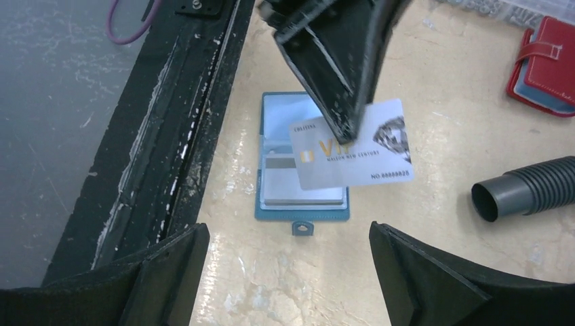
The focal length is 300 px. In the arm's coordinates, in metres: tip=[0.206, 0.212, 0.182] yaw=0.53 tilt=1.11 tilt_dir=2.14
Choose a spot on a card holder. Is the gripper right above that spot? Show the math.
Card holder: at (286, 203)
Spot straight below the gripper: (301, 262)
Gap right in the picture ≈ -0.016 m
Gap up in the picture ≈ 0.060 m
Picture right, in the arm's axes = (cos(yaw), sin(yaw)) = (cos(0.53), sin(0.53)) = (0.863, 0.506)
Picture up, in the arm's axes = (-sin(yaw), cos(yaw)) = (-0.506, 0.863)
Move = gap right · picture right + gap up · picture up = -0.016 · (0.863, 0.506) + 0.060 · (-0.506, 0.863) = (-0.044, 0.044) m
Target = tip + move = (0.206, 0.212) + (-0.044, 0.044) = (0.162, 0.256) m
Distance to move = √((-0.044)² + 0.044²) = 0.062 m
Lined up (within 0.02 m)? 0.062 ≥ 0.02, so no
